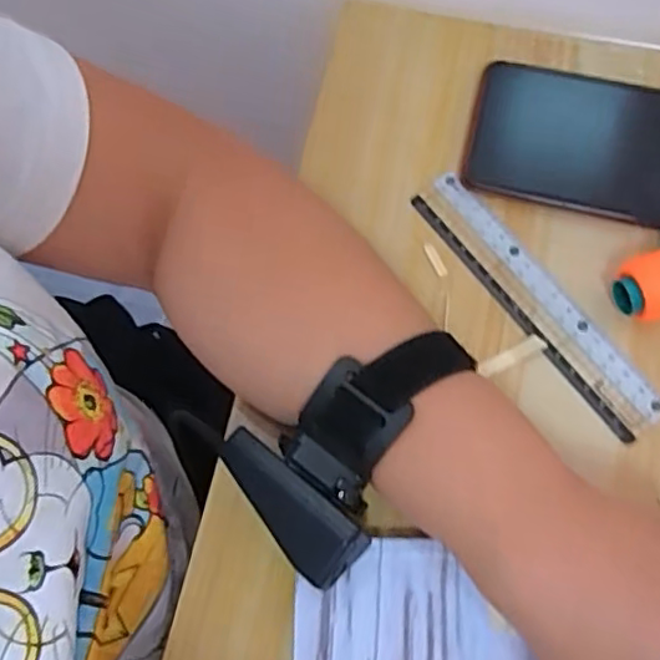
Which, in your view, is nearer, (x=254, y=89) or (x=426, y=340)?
(x=426, y=340)

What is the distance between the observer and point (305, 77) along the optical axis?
0.449m

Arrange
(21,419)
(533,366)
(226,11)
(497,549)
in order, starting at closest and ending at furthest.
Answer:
(21,419) → (497,549) → (533,366) → (226,11)

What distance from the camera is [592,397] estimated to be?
0.332 meters

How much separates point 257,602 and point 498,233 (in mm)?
209

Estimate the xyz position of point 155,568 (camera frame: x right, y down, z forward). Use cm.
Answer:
(-8.2, 11.1, 33.5)

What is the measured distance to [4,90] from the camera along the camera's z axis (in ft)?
0.806

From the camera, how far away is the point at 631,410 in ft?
1.080

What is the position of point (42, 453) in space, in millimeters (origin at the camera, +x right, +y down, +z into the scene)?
(-96, 41, 240)

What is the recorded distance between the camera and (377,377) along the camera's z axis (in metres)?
0.272

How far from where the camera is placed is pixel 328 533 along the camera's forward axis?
0.281 meters

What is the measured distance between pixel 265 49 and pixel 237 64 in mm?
22

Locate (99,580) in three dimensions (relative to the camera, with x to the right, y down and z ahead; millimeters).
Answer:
(-86, 93, 269)

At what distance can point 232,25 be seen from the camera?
445 millimetres

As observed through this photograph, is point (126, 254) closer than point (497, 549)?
No

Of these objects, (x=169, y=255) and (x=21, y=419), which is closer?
(x=21, y=419)

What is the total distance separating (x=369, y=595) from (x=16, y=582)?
14.5 cm

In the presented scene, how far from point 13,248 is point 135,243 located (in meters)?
0.046

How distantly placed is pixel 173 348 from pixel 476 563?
0.368 meters

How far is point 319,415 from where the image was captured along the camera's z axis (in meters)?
0.274

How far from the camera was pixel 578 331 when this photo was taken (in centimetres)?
34.1

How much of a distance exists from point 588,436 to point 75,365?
22.8 centimetres

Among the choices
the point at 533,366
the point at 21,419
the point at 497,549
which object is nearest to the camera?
the point at 21,419
